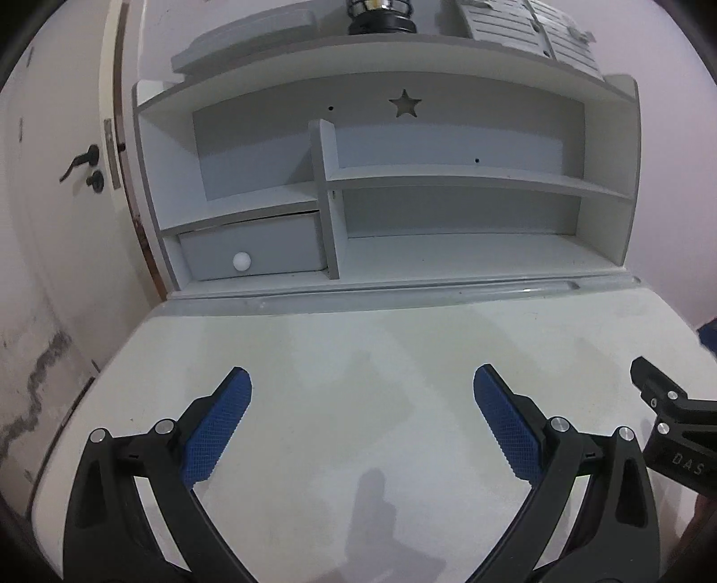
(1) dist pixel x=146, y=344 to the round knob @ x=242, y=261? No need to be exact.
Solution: 0.16 metres
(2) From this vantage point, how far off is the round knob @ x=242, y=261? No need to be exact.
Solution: 0.33 metres
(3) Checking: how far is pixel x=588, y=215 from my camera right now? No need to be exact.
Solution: 0.36 metres
